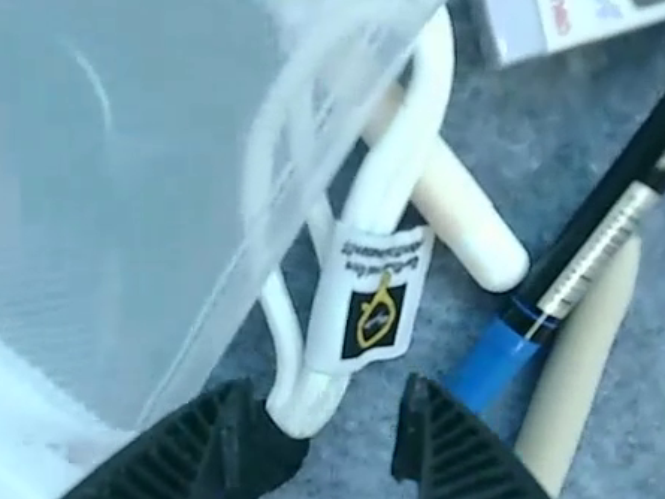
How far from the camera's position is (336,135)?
135 millimetres

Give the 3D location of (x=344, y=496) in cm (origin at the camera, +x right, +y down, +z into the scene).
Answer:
(0.3, 5.5, 15.0)

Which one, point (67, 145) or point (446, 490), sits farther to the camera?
point (67, 145)

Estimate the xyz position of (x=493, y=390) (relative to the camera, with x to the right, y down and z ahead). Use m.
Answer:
(0.032, 0.029, 0.137)

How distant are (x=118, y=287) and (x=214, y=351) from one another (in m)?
0.025

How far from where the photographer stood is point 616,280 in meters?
0.132

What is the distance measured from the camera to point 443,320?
142 millimetres

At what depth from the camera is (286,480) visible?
149 millimetres

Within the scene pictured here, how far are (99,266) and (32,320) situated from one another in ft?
0.068

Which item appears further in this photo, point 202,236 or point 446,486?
point 202,236

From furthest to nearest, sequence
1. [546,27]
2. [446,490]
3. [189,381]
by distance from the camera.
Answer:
[189,381] > [546,27] > [446,490]

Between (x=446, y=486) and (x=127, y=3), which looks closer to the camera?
(x=446, y=486)

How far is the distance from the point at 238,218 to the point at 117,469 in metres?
0.061

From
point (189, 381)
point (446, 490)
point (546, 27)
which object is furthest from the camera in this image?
point (189, 381)

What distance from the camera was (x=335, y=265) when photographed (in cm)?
13.0

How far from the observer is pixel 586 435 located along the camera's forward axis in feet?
0.469

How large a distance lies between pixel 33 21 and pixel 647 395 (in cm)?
14.9

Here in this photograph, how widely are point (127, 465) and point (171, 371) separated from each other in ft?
0.168

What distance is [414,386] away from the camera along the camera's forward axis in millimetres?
115

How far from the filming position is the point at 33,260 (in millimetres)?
147

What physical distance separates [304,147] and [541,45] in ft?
0.156

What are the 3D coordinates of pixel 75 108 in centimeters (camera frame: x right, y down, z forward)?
(-5.5, -3.0, 14.2)

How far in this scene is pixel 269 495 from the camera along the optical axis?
0.151 meters
